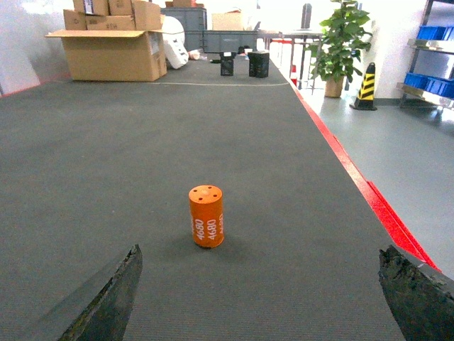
Which vertical line of a 3x3 composition grid lies closer to the red strip: right or left?
Answer: right
From the camera's view, which of the two is not the rightmost: the red strip or the orange cap near [206, 197]?
Answer: the orange cap
